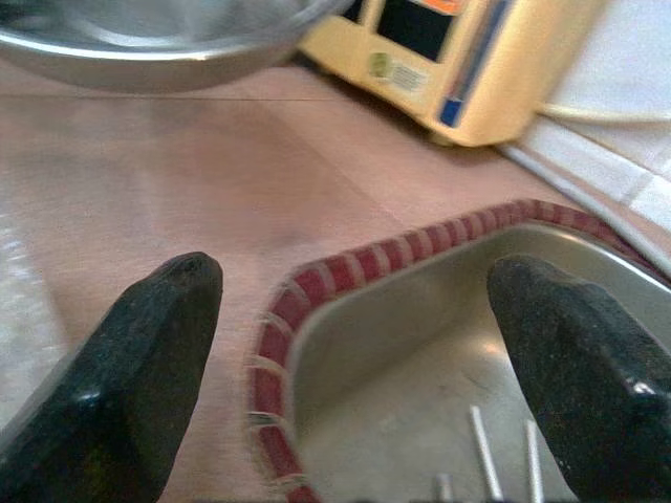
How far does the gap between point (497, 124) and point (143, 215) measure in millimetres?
264

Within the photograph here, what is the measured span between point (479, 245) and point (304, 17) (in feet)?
0.670

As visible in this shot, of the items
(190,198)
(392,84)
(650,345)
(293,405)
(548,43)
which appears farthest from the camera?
(392,84)

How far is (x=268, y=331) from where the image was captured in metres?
0.159

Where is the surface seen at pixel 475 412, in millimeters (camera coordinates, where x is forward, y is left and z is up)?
(340, -116, -136)

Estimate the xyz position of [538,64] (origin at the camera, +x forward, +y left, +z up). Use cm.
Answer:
(30.5, -15.1, 13.4)

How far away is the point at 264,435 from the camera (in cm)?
12.9

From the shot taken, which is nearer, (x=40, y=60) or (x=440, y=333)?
(x=40, y=60)

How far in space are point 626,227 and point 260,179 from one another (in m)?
0.278

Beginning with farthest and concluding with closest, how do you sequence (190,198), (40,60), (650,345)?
(190,198) → (40,60) → (650,345)

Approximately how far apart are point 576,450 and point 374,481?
0.244 metres

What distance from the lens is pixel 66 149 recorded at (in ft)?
0.693

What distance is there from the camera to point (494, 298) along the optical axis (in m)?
0.097

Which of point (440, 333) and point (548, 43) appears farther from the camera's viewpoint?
point (440, 333)

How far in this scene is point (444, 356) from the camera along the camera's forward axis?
0.358 meters

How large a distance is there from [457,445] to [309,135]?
25.8 cm

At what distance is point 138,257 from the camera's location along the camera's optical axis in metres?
0.167

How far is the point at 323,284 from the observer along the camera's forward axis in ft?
0.627

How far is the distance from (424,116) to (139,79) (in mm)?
253

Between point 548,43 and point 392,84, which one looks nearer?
point 548,43

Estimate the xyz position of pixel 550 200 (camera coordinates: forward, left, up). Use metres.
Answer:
(0.336, -0.176, 0.037)

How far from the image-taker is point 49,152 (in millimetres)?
205

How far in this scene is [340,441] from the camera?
289 mm
